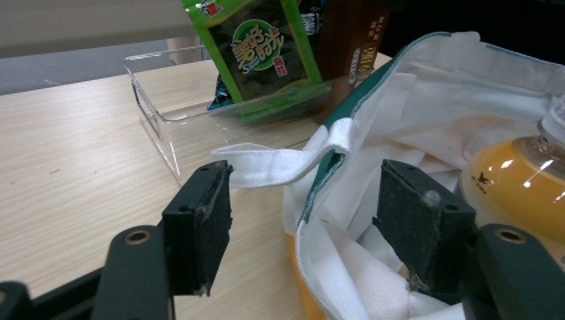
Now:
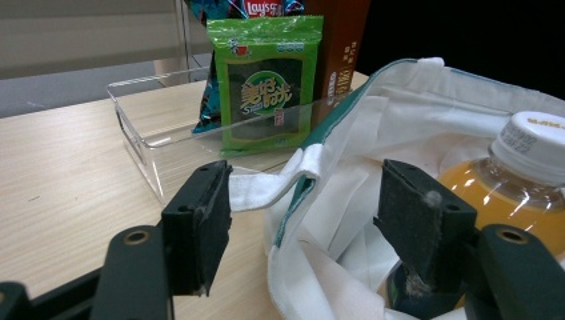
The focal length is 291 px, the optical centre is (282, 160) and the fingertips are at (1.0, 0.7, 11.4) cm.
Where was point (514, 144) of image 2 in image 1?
out of view
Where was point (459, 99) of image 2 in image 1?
[492, 78]
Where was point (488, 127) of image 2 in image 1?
[521, 108]
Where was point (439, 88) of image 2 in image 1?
[471, 66]
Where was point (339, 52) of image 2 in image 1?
[364, 28]
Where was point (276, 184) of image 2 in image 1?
[301, 160]
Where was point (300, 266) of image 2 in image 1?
[323, 244]
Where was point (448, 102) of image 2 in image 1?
[480, 80]
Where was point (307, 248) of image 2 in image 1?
[328, 227]
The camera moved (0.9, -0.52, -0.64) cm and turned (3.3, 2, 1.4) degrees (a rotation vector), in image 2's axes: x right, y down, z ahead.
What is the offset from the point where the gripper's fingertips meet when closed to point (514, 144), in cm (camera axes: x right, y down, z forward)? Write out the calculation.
Match in image 1: out of view, so can't triangulate
Depth by eye ≈ 12.2 cm
Right of the camera = (x - centre x) × depth / focal length = (514 - 282) × 12.2 / 291 = 9.7 cm
Down from the camera = (y - centre y) × depth / focal length = (144 - 160) × 12.2 / 291 = -0.7 cm
Offset = (right, down, depth) - fingertips = (9.7, -0.7, 12.2) - (1.0, 0.7, 11.4) = (8.7, -1.4, 0.8) cm
Would closing now pinch that exact spot? no
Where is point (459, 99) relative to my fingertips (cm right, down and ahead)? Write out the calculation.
Match in image 1: (492, 78)
Lens distortion: small, but the point shifts too little to triangulate reliably
Depth by eye ≈ 27.8 cm
Right of the camera ≈ 17.1 cm
Down from the camera ≈ -5.9 cm
Offset = (right, down, depth) - fingertips = (17.1, -5.9, 27.8) - (1.0, 0.7, 11.4) = (16.1, -6.6, 16.4) cm
Would closing now pinch that exact spot? no
